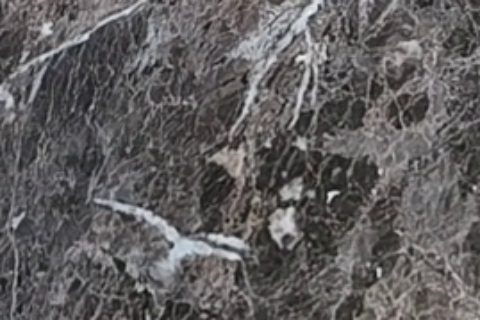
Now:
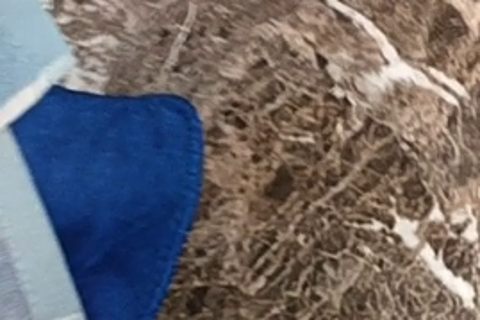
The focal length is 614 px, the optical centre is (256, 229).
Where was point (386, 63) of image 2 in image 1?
[170, 245]
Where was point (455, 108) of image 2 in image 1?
[239, 262]
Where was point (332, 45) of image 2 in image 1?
[125, 246]
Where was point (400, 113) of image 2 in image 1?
[193, 287]
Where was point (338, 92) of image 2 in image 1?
[139, 287]
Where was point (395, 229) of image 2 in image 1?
out of view
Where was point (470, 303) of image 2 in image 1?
out of view
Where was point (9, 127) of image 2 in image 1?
out of view
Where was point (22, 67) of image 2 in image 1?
out of view
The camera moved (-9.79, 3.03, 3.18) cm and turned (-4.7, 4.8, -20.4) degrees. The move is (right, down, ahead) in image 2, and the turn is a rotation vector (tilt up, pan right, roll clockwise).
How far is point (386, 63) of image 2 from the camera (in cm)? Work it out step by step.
Same point in image 1: (170, 245)
Lens distortion: too large to triangulate
Depth by eye ~ 21.1 cm
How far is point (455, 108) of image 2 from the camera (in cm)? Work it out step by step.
Same point in image 1: (239, 262)
Lens distortion: too large to triangulate
Depth by eye ~ 20.7 cm
